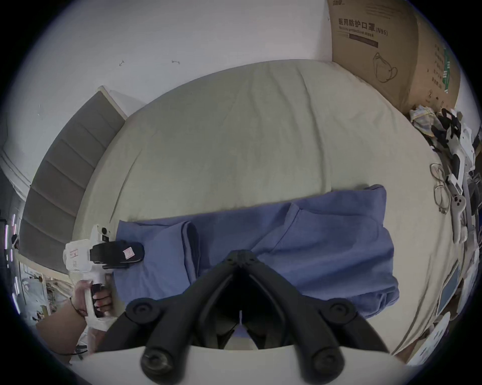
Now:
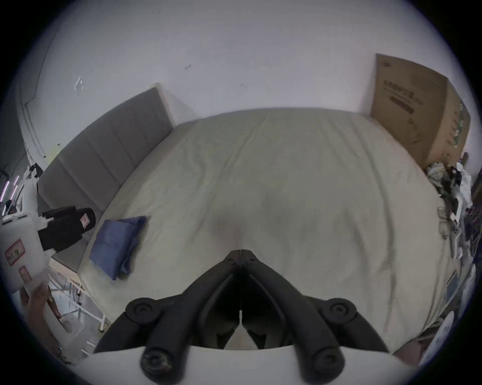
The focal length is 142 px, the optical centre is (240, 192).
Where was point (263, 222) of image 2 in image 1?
[148, 203]
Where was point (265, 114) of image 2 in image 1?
[199, 82]
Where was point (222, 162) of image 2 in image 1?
[140, 148]
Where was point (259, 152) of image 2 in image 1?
[170, 126]
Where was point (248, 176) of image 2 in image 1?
[151, 156]
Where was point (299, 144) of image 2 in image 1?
[212, 105]
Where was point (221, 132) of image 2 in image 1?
[153, 115]
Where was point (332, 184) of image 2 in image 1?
[230, 142]
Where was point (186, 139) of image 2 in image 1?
[128, 131]
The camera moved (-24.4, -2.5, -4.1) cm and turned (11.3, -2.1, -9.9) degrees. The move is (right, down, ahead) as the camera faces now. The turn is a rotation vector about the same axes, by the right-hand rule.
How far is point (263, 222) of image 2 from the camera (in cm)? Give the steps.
Match in image 1: (148, 203)
Lens distortion: too large to triangulate
Depth ≈ 30.5 cm
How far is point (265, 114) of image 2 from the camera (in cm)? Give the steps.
Match in image 1: (199, 82)
Lens distortion: too large to triangulate
Depth ≈ 73.6 cm
